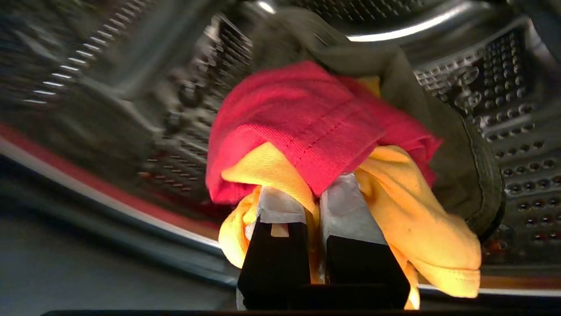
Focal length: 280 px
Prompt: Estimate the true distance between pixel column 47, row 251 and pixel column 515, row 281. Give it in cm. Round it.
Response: 28 centimeters

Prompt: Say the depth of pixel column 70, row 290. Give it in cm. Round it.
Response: 16 centimeters

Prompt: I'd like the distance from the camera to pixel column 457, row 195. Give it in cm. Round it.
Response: 26 centimeters

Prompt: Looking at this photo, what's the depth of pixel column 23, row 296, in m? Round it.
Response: 0.15 meters

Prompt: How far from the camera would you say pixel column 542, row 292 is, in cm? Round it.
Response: 15 centimeters

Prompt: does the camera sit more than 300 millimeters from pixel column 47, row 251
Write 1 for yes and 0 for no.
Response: 0

